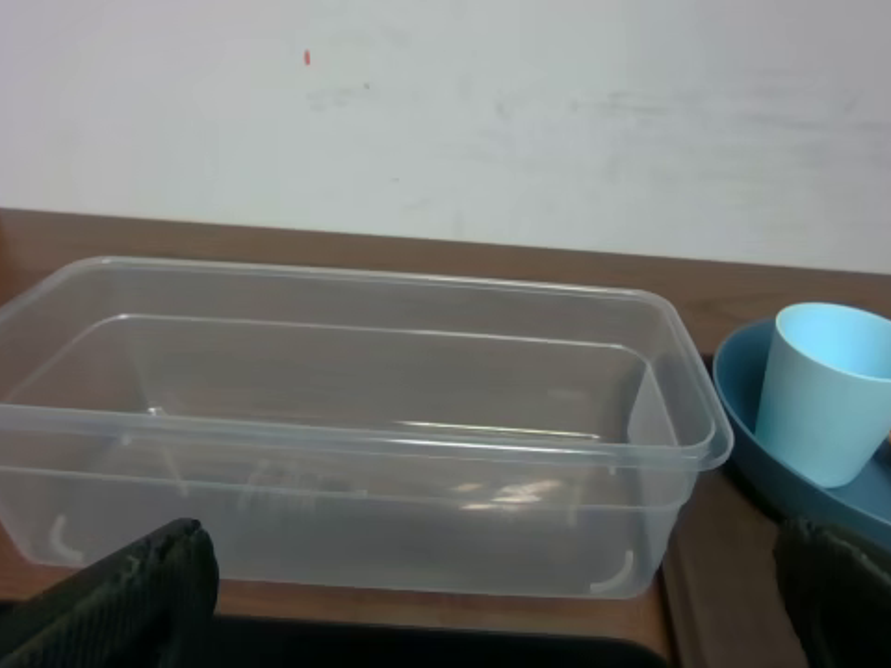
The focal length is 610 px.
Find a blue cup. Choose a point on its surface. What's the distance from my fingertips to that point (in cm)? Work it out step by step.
Where the fingertips would meet: at (486, 549), depth ~ 9.5 cm
Blue cup: at (845, 418), depth ~ 29.5 cm
Forward = object depth - fingertip depth = 29.5 - 9.5 = 20.0 cm
Right of the fingertips ~ 17.5 cm
Down from the fingertips ~ 0.7 cm
Total distance = sqrt(forward**2 + right**2 + down**2) = sqrt(20.0**2 + 17.5**2 + 0.7**2) = 26.6 cm
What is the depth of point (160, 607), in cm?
8.3
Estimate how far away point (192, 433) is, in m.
0.213
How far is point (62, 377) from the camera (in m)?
0.302
